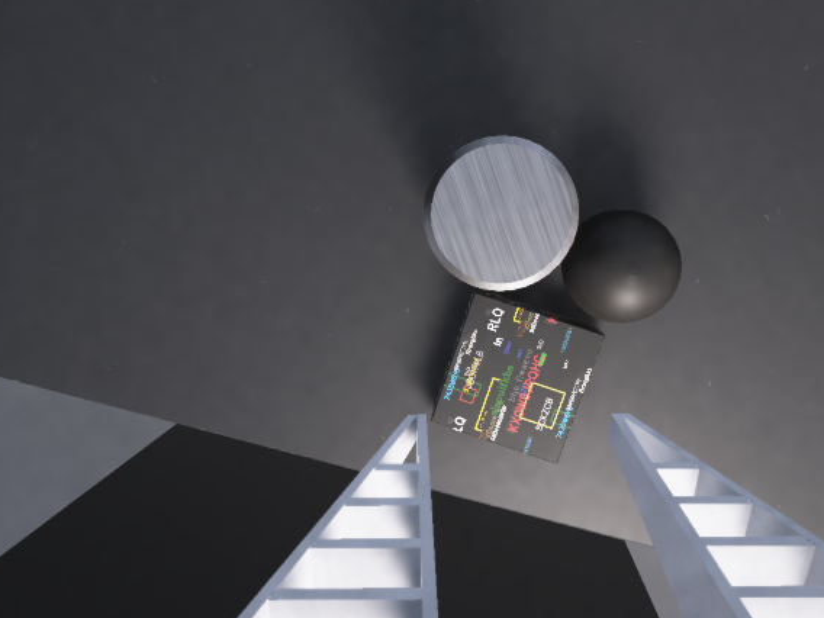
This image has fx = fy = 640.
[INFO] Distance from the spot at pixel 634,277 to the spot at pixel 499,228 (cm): 9cm
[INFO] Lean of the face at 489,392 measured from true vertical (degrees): 90°
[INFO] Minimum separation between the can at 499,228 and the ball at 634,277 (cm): 1cm
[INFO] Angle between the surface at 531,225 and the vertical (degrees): 90°
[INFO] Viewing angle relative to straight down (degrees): 11°
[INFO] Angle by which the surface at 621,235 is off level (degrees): 38°
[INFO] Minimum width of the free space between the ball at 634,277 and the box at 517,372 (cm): 1cm
